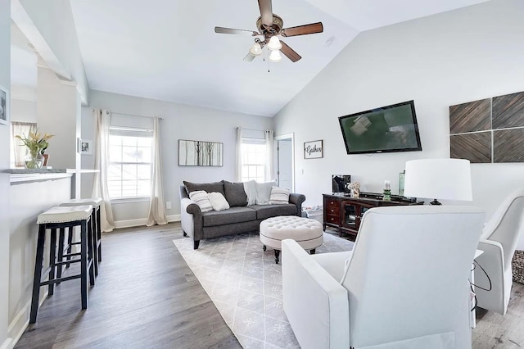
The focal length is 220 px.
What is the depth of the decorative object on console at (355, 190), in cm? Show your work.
Edge pixels: (355, 181), (355, 198)
Real span ~ 27.6 cm
Apparent span = 198 - 181 = 17 px
Distance = focal length * real span / apparent span = 220 * 27.6 / 17 = 357.2 cm
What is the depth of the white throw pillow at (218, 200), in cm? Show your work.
Edge pixels: (214, 191), (222, 210)
Real span ~ 33.8 cm
Apparent span = sqrt((222 - 214)**2 + (210 - 191)**2) = 21 px
Distance = focal length * real span / apparent span = 220 * 33.8 / 21 = 354.1 cm
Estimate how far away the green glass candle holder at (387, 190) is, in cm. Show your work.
Edge pixels: (386, 180), (386, 200)
Real span ~ 31.1 cm
Apparent span = 200 - 180 = 20 px
Distance = focal length * real span / apparent span = 220 * 31.1 / 20 = 342.1 cm
